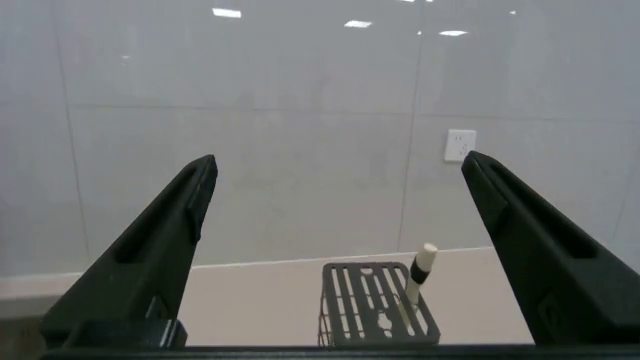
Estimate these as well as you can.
What distance separates the surface at column 31, row 201 from the camera (millimetres)? Digits only.
710
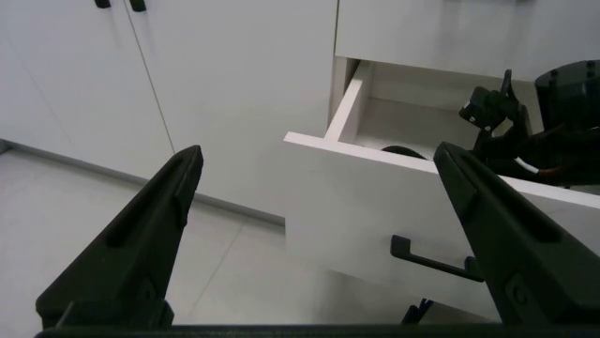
What distance separates the surface at column 517, row 257 from the camera (millimetres)? Digits only.
81
